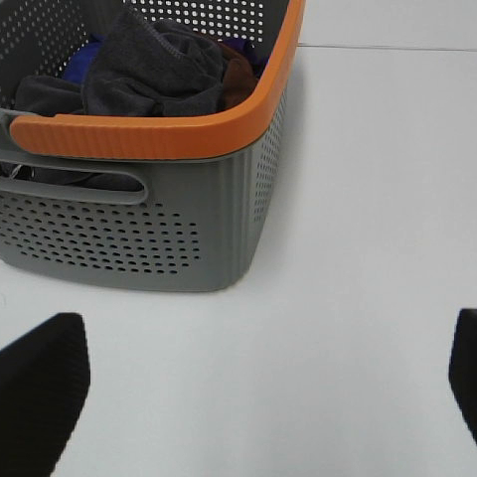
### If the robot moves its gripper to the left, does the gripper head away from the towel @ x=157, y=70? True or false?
false

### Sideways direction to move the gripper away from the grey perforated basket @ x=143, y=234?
right

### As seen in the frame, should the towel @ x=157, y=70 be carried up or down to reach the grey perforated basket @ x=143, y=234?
down

